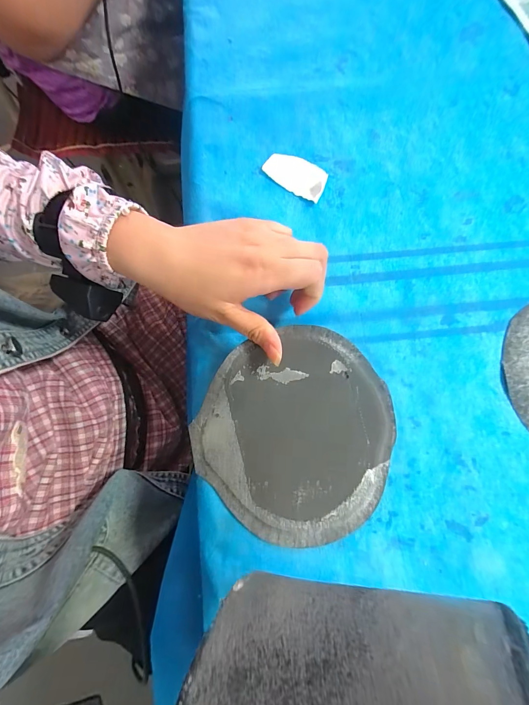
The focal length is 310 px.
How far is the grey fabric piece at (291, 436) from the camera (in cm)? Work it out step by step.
Edges: (291, 325), (291, 548)
Real size ≈ 16.0 cm
Size in the image = 548 - 325 = 223 px
Depth = focal length * real size / size in the image = 310 * 16.0 / 223 = 22.2 cm
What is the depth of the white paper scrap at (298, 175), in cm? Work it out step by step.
Edges: (266, 160), (324, 189)
Real size ≈ 6.3 cm
Size in the image = sqrt((324 - 266)^2 + (189 - 160)^2) = 65 px
Depth = focal length * real size / size in the image = 310 * 6.3 / 65 = 30.0 cm
